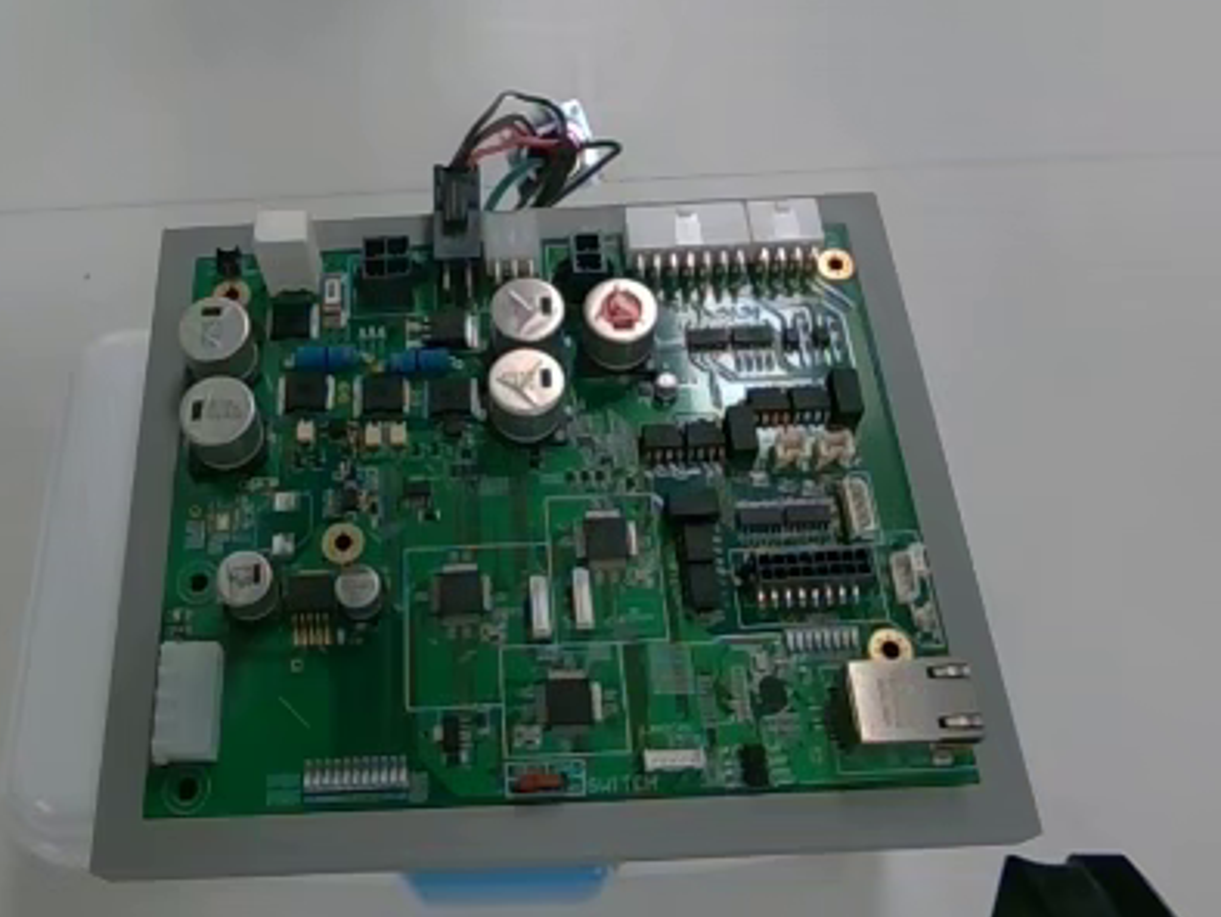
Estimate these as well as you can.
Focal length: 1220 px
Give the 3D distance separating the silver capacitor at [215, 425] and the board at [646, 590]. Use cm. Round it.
10 centimetres
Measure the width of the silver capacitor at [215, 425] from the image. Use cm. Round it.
2 centimetres
